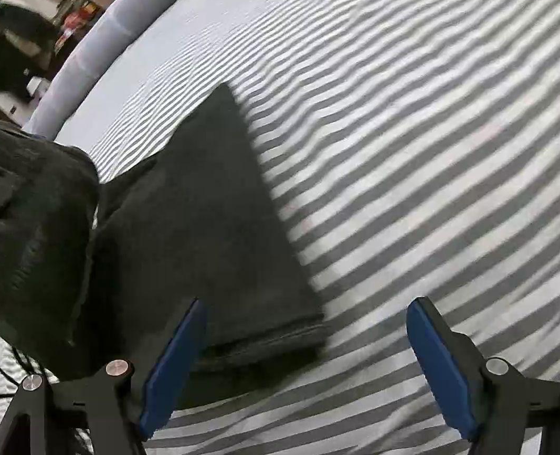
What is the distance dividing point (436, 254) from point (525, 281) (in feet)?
0.152

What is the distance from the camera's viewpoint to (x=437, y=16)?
0.197 metres

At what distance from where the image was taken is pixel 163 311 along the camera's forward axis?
220 mm

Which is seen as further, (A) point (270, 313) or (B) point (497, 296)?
(A) point (270, 313)

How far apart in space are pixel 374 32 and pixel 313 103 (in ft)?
0.289

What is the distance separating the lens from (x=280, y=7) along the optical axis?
345 mm

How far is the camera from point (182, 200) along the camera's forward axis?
251 mm

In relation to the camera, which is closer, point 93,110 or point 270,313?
point 270,313

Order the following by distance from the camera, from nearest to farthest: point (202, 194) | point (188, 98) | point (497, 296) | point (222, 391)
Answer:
point (497, 296)
point (222, 391)
point (202, 194)
point (188, 98)

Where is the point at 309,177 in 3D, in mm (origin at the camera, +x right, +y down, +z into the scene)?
(19, -32, 204)

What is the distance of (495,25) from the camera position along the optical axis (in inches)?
6.44

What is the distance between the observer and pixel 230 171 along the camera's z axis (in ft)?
0.769

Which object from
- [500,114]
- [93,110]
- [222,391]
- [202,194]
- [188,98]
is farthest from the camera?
[93,110]

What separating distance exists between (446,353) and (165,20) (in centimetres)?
94.1

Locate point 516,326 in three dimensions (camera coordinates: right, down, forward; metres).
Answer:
(0.101, 0.044, 0.107)

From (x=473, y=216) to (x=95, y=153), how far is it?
578mm

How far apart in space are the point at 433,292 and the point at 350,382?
0.059 metres

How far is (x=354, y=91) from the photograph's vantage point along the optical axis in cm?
21.3

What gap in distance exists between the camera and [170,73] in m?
0.445

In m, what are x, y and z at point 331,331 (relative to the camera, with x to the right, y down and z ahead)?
(0.026, 0.053, 0.156)

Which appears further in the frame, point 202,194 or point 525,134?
point 202,194

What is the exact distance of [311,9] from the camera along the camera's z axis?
301 millimetres

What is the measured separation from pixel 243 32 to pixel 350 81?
0.763 ft
